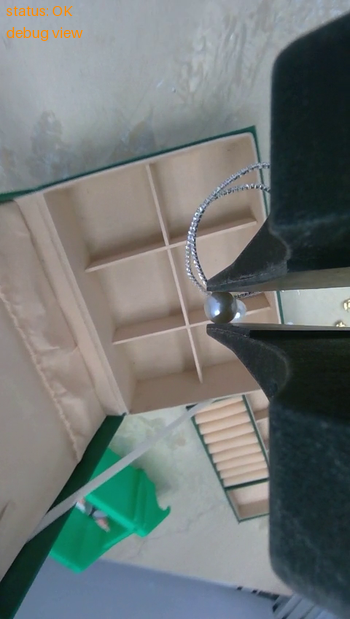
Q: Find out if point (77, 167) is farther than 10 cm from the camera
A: yep
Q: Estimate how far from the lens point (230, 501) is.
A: 42.3 cm
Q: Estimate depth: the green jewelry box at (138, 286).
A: 32.5 cm
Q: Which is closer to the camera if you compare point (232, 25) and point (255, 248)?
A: point (255, 248)
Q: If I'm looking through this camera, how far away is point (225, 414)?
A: 37.1 cm
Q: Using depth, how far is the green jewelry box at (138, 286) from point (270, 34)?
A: 24.1 cm
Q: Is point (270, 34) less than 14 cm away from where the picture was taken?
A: nope
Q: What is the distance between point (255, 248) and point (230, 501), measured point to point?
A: 44.0 cm
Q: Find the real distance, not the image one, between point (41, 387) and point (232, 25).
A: 32.4 cm
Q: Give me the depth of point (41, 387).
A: 24.6 cm
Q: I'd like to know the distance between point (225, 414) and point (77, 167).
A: 30.6 cm
